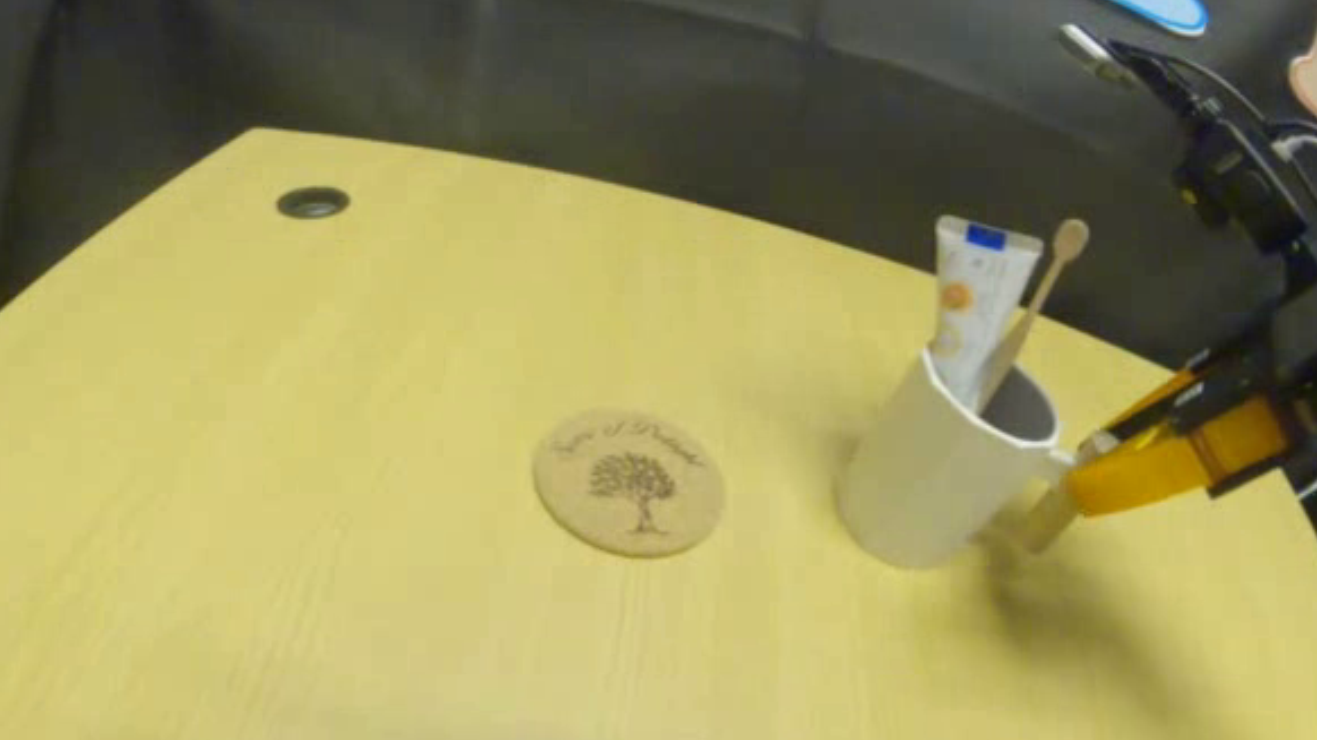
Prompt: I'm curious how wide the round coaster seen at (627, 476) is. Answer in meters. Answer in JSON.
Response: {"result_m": 0.101}

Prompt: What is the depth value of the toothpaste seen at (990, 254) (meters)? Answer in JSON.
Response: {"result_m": 0.282}

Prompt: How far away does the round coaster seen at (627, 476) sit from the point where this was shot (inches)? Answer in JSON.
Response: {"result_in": 14.9}

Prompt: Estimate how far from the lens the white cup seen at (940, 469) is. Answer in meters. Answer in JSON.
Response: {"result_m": 0.311}

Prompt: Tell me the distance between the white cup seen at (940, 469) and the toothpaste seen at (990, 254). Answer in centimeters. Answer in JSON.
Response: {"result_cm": 11.9}

